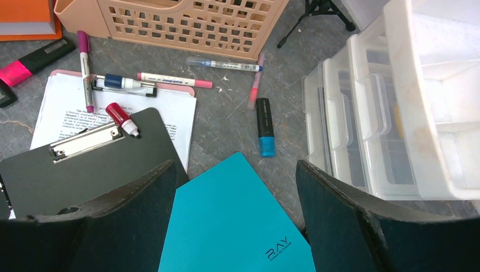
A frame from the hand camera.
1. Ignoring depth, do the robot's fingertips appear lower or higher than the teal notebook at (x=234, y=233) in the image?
higher
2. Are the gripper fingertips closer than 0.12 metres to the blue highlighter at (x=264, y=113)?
no
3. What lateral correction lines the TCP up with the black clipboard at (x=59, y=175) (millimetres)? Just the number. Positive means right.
-248
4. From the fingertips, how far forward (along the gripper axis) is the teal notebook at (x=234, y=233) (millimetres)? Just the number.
31
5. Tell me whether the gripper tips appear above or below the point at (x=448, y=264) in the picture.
above
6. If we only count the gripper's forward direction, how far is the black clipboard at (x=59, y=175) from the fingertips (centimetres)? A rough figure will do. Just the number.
9
